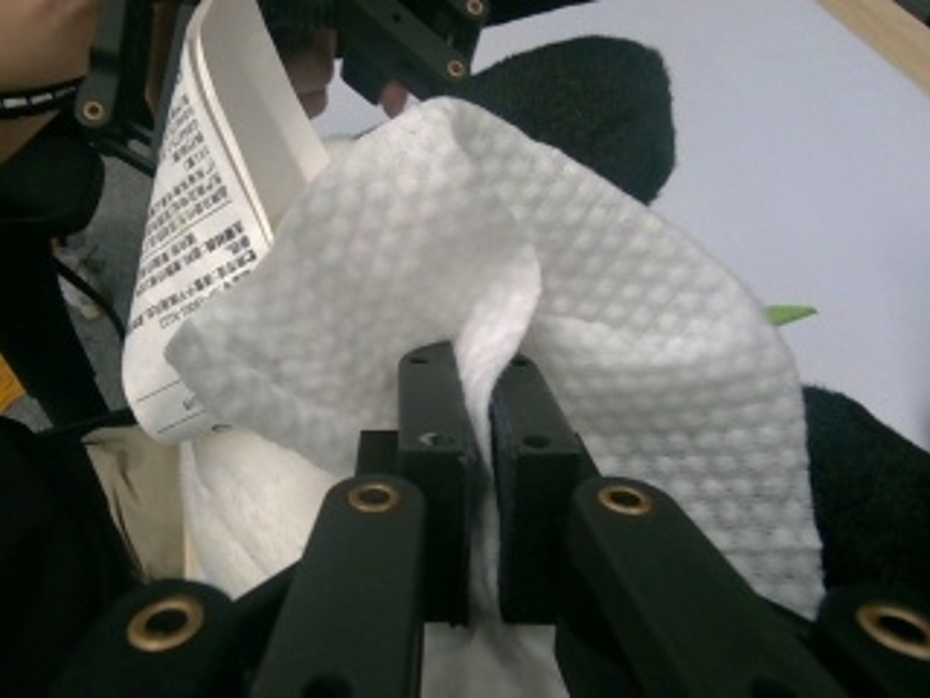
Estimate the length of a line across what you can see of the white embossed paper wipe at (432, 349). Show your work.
Real size: about 10.1 cm
Edges: (176, 340), (792, 362)
Size in pixels = sqrt((792 - 176)^2 + (362 - 340)^2) = 616 px
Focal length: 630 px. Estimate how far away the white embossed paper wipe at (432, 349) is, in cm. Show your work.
Distance = focal length * real size / size in pixels = 630 * 10.1 / 616 = 10.3 cm
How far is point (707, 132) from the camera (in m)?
0.426
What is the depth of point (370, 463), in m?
0.086
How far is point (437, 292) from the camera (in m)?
0.108
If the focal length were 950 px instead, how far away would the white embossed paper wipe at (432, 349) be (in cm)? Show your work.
Distance = focal length * real size / size in pixels = 950 * 10.1 / 616 = 15.6 cm
